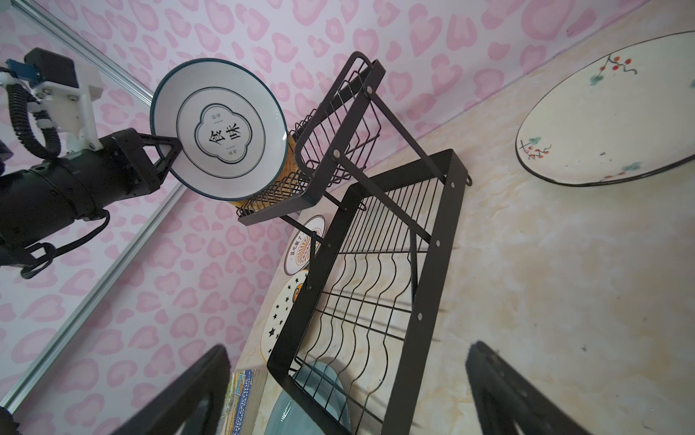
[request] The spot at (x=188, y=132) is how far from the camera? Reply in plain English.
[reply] Along the camera's viewing axis, the spot at (x=188, y=132) is 371 mm out.
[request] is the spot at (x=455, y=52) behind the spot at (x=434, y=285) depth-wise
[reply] yes
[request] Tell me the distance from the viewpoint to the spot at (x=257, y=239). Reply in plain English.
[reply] From the viewpoint of this photo, the spot at (x=257, y=239) is 940 mm away.
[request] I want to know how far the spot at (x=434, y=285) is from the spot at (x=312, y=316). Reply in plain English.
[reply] The straight-line distance between the spot at (x=434, y=285) and the spot at (x=312, y=316) is 325 mm.
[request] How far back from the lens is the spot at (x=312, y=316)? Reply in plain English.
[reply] From where the picture was taken, the spot at (x=312, y=316) is about 547 mm away.
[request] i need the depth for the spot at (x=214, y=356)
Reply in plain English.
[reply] The z-distance from the camera to the spot at (x=214, y=356) is 88 mm.
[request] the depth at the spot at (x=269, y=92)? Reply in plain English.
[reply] Looking through the camera, the spot at (x=269, y=92) is about 411 mm away.
